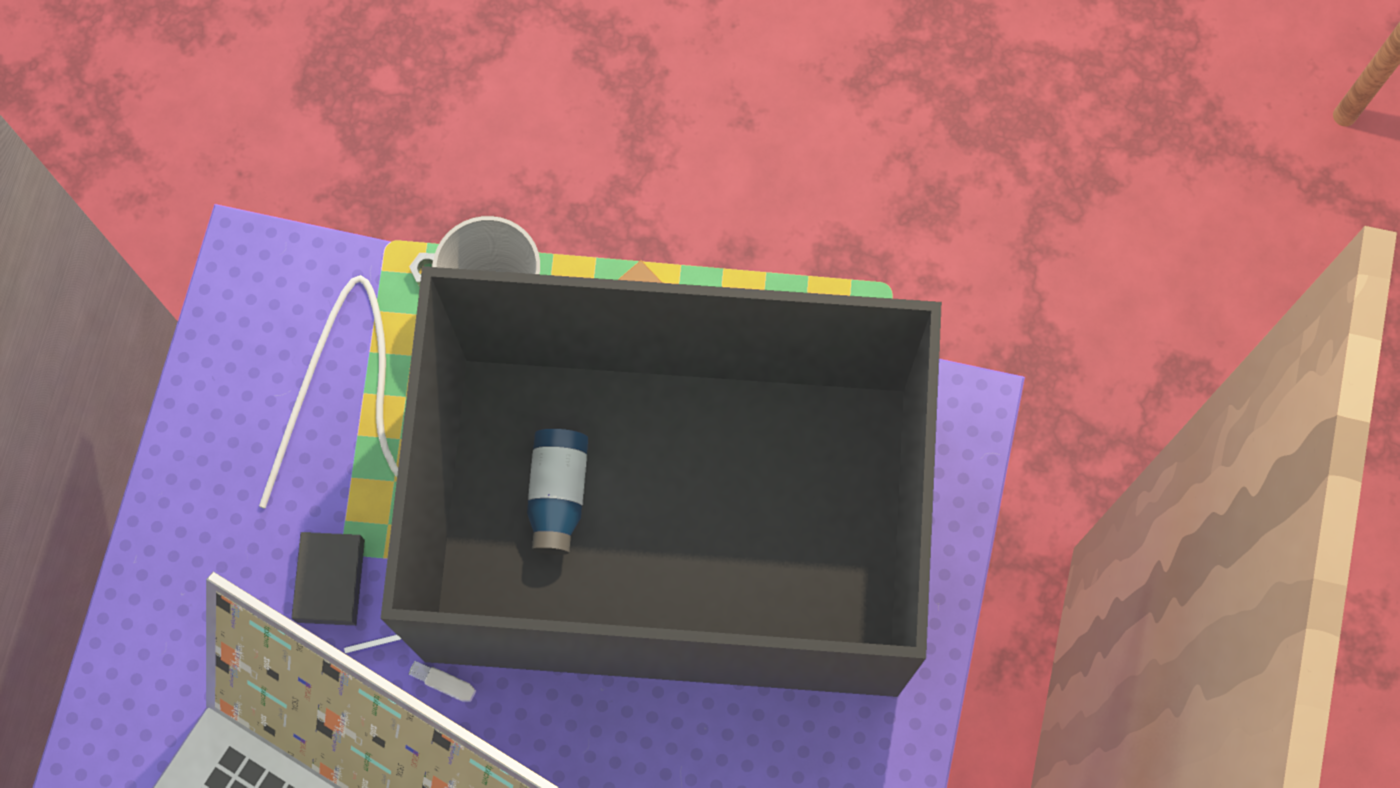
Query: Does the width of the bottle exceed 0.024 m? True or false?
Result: True.
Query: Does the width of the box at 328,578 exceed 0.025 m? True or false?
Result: True.
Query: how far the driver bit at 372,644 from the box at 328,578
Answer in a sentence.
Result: Between the driver bit at 372,644 and the box at 328,578, the distance is 0.06 m.
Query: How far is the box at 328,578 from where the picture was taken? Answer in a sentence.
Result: The box at 328,578 lies at roughly 1.58 m from the camera.
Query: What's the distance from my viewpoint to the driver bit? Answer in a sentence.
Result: The distance from the camera to the driver bit is 1.59 m.
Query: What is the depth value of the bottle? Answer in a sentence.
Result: The bottle sits 1.58 m from the camera.
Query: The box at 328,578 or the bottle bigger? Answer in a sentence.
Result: In the comparison of the box at 328,578 and the bottle, the larger is the bottle.
